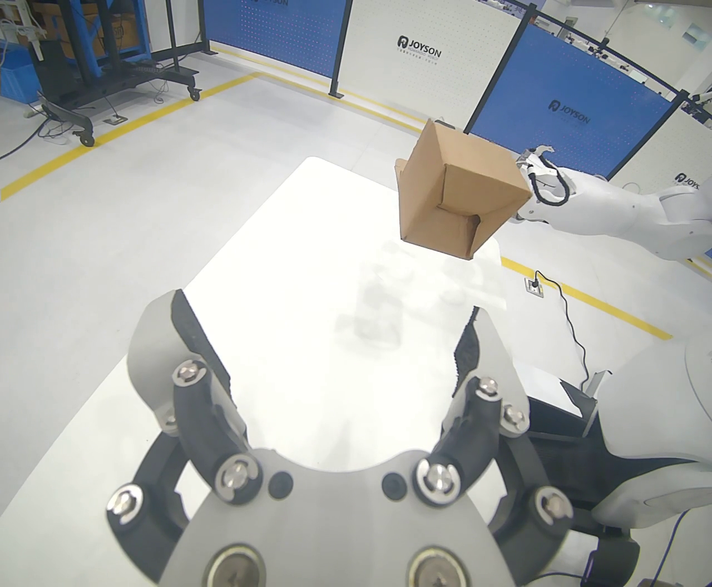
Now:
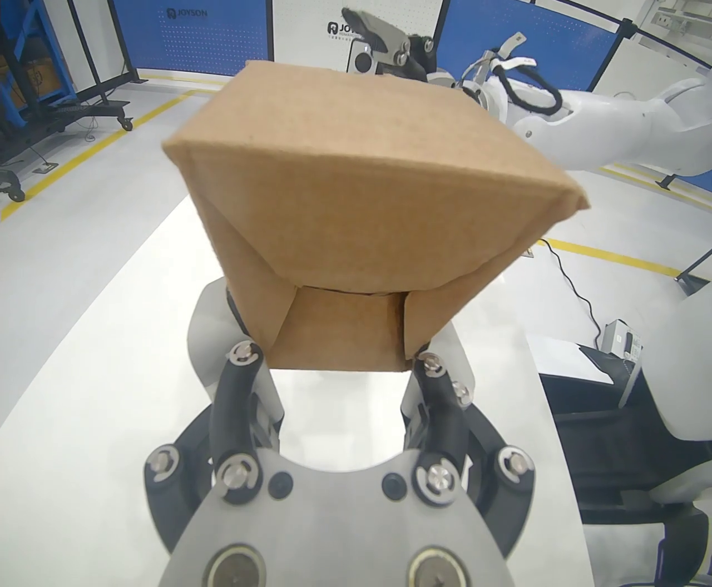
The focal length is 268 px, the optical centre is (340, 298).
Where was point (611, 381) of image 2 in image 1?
[580, 415]
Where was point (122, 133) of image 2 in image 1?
[189, 101]
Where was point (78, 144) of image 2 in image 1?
[147, 104]
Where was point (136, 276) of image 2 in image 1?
[240, 247]
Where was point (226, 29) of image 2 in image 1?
[302, 22]
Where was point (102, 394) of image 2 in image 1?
[219, 324]
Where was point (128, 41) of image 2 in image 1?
[207, 13]
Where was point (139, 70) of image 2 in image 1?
[211, 42]
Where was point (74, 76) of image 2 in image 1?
[152, 37]
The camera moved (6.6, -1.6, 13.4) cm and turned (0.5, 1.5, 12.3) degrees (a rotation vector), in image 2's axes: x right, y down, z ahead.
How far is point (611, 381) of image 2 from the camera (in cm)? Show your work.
Same point in image 1: (580, 415)
Lens distortion: too large to triangulate
Depth: about 63.1 cm
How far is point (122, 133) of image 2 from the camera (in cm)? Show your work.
Same point in image 1: (189, 101)
Lens distortion: too large to triangulate
Depth: about 185.7 cm
